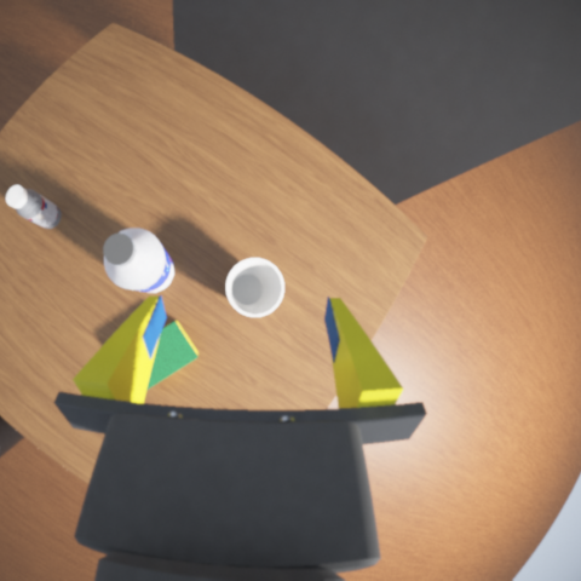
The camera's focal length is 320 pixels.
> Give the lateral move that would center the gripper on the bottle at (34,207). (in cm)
left by 31.9
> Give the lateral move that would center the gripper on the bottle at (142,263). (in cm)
left by 11.5
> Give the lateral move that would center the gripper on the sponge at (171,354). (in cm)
left by 12.4
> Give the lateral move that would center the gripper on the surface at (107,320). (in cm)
left by 23.9
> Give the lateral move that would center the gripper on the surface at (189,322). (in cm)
left by 10.7
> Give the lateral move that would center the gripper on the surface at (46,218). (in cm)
left by 33.0
